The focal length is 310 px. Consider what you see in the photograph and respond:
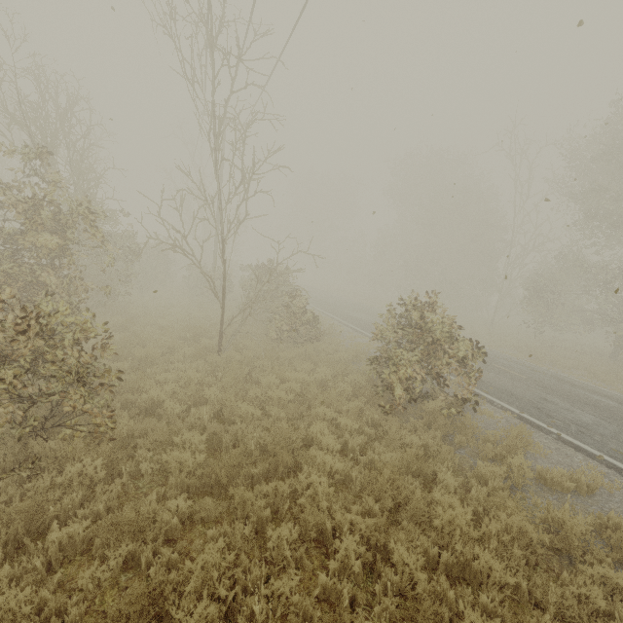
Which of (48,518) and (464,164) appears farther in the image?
(464,164)

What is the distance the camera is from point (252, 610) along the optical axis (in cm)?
336

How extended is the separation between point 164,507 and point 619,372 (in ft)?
71.6

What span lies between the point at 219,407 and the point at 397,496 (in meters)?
4.09

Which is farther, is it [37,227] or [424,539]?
[37,227]

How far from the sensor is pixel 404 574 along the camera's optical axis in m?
3.85

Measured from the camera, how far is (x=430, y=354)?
8336mm

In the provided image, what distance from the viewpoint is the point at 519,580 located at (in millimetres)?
3799

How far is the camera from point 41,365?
499cm

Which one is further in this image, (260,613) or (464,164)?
(464,164)

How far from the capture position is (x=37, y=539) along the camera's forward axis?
394 cm

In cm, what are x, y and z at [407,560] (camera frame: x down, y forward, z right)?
(307, 384, 118)

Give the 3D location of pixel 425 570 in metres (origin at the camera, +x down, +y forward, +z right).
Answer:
(3.58, 4.30, 1.58)

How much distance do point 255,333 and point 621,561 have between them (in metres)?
12.4

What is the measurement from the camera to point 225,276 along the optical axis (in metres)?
10.1

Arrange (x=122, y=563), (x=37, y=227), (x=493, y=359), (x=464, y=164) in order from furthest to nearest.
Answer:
(x=464, y=164) → (x=493, y=359) → (x=37, y=227) → (x=122, y=563)

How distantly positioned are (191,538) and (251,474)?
1.27 metres

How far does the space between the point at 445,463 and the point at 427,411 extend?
6.48 ft

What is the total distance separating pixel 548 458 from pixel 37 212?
43.6 feet

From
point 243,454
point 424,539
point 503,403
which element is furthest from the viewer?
point 503,403

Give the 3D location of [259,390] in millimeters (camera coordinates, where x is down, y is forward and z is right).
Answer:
(2045, 8031, -1343)

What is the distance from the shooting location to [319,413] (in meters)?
7.45

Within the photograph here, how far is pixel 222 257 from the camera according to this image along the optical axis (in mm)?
9945
